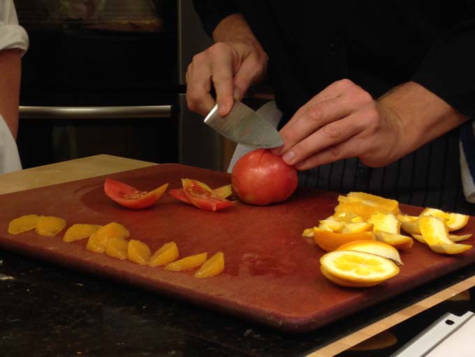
Set the gripper width for the knife at <244, 127>: how wide is it?
around 0.04 meters

Longest side of the orange slice at <357, 268> — how long?
around 0.07 meters

How wide do my fingers need to spread to hold the red tomato at <263, 178>?
around 0.08 meters

Estimate the distance between the camera and the knife at <244, 127>.
around 1.52 meters

